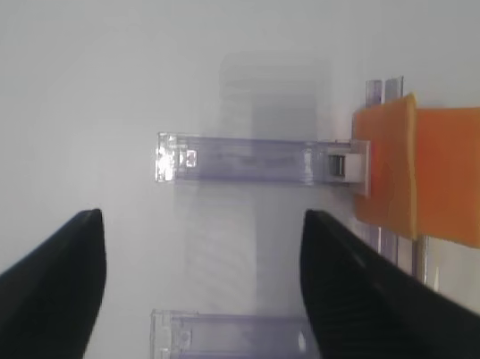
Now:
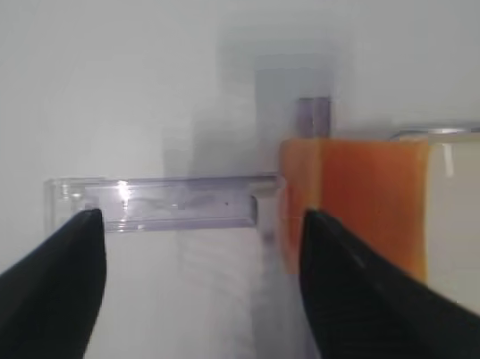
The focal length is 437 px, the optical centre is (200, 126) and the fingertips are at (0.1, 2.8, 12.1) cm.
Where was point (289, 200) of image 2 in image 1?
[372, 158]
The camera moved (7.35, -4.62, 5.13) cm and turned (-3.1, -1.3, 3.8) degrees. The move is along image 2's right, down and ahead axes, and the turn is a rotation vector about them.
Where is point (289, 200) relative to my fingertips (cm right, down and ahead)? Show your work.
In image 1: (372, 158)
Lens distortion: small
Corrected for the turn = (372, 158) rotated by (3.1, 1.3, -3.8) degrees = (384, 123)
Shift in x = 384 − 289 = 95 px
Pixels from centre = 384 − 200 = 184 px
Depth = (focal length × move right − pixels from centre × move ahead) ÷ shift = (437 × 7.35 − 184 × 5.13) ÷ 95 = (3211.95 − 943.92) ÷ 95 = 2268.03 ÷ 95 = 23.9 cm
Right of the camera = (x − centre x) × depth ÷ focal length = (289 − 200) × 23.9 ÷ 437 = 4.9 cm
Down from the camera = (y − centre y) × depth ÷ focal length = (200 − 126) × 23.9 ÷ 437 = 4.0 cm
From the fingertips = (right, down, depth) − fingertips = (4.9, 4.0, 23.9) − (0.1, 2.8, 12.1) = (4.8, 1.2, 11.8) cm
Between the fingers? no
